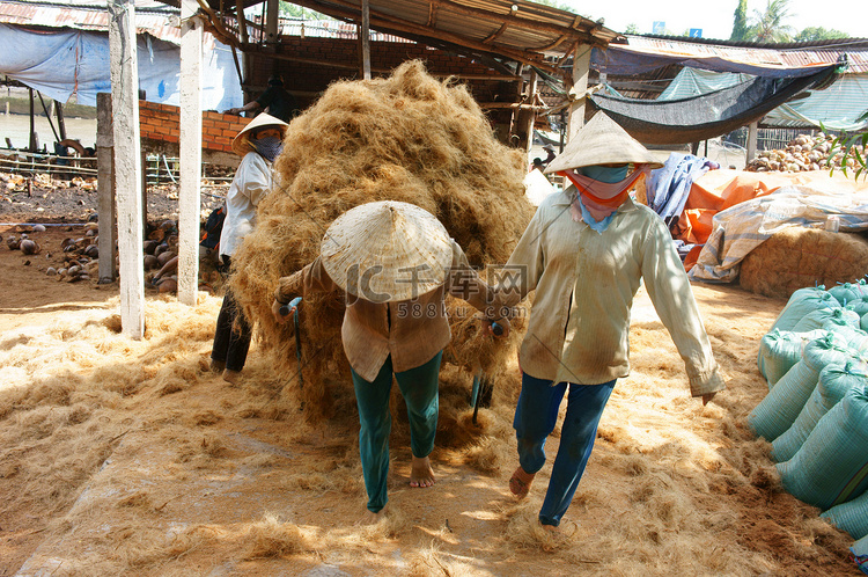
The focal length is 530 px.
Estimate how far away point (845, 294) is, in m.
4.59
